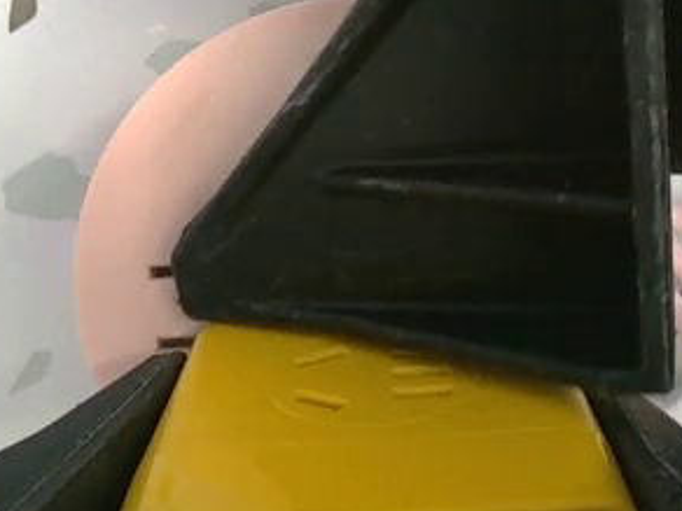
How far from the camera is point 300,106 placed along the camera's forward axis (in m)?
0.125

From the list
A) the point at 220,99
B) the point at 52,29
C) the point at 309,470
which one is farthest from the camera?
the point at 52,29

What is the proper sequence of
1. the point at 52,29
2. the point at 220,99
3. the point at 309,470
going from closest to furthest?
1. the point at 309,470
2. the point at 220,99
3. the point at 52,29

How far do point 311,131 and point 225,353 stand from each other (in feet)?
0.115

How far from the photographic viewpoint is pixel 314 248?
0.134 metres

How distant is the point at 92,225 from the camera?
0.148 meters

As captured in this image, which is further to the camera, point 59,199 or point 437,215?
point 59,199

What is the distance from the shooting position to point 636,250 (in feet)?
0.348

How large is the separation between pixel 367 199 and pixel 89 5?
4.03 inches

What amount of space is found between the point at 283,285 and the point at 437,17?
0.155 feet

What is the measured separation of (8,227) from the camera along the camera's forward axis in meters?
0.203

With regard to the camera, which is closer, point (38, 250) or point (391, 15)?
point (391, 15)

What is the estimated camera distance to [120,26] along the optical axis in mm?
201

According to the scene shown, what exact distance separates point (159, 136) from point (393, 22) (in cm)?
5.0

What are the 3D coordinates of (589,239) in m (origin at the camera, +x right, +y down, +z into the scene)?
(0.031, -0.002, 0.113)

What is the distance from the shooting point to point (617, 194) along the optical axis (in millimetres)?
109

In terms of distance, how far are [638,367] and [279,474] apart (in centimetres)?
4.4

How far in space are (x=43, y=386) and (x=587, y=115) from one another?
0.485 ft

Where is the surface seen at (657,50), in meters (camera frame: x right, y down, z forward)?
(0.033, -0.022, 0.092)

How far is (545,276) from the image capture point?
118 mm

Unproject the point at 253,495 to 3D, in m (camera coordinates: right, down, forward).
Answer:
(-0.009, 0.026, 0.103)

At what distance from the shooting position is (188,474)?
0.108 meters

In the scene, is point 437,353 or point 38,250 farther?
point 38,250
